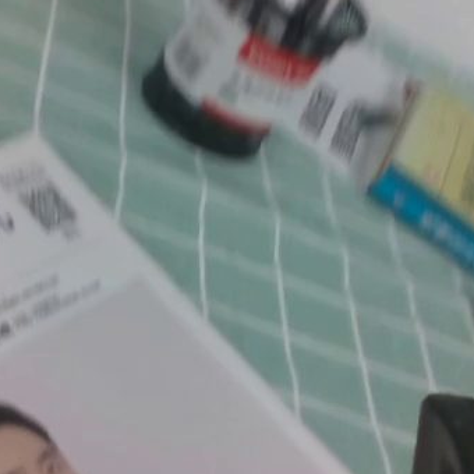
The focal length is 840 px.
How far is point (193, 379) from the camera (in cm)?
34.8
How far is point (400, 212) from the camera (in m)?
0.552
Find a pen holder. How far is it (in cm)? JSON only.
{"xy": [244, 57], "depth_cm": 44.8}
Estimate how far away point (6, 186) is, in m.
0.363
